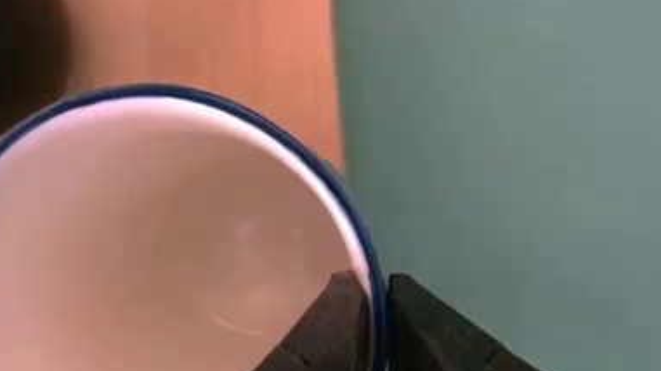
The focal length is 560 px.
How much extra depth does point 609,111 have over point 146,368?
Roughly 0.106m
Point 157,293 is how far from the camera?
Roughly 0.137m
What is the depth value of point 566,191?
Roughly 0.239m
